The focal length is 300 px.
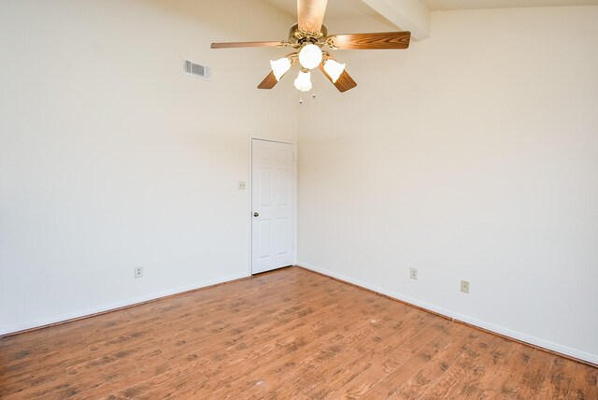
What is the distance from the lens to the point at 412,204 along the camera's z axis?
3.40 m

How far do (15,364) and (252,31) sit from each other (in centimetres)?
429

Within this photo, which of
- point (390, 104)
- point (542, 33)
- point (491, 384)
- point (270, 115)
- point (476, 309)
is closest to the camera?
point (491, 384)

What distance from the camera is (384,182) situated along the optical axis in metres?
3.67

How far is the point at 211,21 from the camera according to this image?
3695 millimetres

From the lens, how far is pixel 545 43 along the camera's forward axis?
2.48m

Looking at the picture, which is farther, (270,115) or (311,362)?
(270,115)

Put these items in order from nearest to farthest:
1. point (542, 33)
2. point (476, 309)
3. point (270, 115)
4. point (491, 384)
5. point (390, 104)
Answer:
point (491, 384)
point (542, 33)
point (476, 309)
point (390, 104)
point (270, 115)

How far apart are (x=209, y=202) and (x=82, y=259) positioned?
1461mm

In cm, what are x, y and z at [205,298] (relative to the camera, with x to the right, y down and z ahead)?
(-111, 117, 352)

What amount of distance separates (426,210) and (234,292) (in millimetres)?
2489

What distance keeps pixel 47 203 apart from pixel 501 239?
4237 mm

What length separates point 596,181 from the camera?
7.53 feet

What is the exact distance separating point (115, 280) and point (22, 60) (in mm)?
2211

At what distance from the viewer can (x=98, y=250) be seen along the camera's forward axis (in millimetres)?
3051

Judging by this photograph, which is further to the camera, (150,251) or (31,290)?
(150,251)

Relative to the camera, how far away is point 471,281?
2971 mm

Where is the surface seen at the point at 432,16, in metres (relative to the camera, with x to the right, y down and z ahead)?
(1.38, -1.91, 3.09)

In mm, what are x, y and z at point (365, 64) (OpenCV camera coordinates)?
(858, -1733, 3811)

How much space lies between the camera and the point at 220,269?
159 inches

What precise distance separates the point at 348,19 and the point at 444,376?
13.3 feet

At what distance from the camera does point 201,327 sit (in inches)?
112

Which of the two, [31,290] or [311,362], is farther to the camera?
[31,290]
